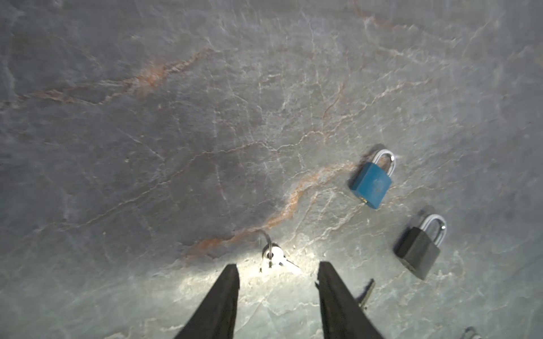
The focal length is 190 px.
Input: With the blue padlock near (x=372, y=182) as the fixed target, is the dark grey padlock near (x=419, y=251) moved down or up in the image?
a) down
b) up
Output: b) up
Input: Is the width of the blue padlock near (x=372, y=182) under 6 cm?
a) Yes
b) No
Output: a) Yes
